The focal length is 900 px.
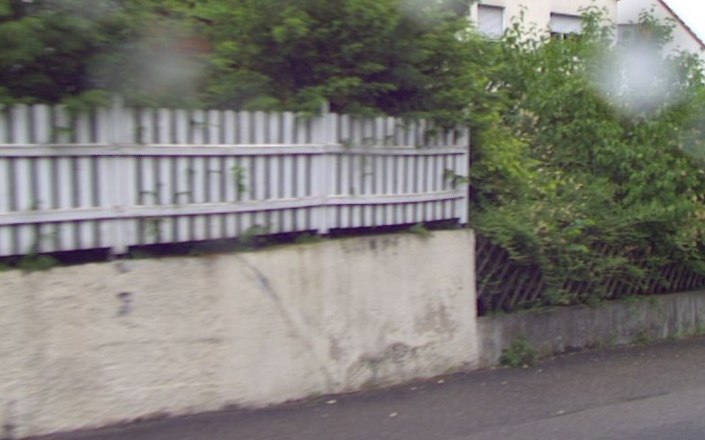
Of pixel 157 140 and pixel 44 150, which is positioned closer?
pixel 44 150

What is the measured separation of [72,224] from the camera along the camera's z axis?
213 inches

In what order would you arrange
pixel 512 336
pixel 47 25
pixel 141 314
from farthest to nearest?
pixel 512 336 → pixel 141 314 → pixel 47 25

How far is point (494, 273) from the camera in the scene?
8.87m

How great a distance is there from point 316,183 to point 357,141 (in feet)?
1.76

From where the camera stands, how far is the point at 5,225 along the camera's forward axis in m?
5.09

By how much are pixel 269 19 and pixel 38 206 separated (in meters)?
2.56

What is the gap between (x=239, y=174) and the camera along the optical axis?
247 inches

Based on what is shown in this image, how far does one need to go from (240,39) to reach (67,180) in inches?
86.2

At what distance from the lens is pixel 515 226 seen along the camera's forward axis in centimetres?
844

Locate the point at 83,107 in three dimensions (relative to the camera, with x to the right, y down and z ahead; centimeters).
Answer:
(-162, -65, 530)

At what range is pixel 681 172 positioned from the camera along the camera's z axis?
1052 cm

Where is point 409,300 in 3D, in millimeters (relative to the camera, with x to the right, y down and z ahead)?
(465, 647, 7567)

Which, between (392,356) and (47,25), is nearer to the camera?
(47,25)

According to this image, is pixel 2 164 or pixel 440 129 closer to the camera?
pixel 2 164

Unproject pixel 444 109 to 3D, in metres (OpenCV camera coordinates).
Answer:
(0.83, -0.98, 8.38)

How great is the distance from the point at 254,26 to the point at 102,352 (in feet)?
9.11

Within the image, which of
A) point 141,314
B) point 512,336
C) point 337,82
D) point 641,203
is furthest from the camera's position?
point 641,203

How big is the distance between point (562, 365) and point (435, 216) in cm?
180

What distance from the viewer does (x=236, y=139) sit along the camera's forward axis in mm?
6225

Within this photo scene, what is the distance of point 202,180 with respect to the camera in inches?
239

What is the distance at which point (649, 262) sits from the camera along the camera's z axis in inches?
429

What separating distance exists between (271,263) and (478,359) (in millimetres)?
2682
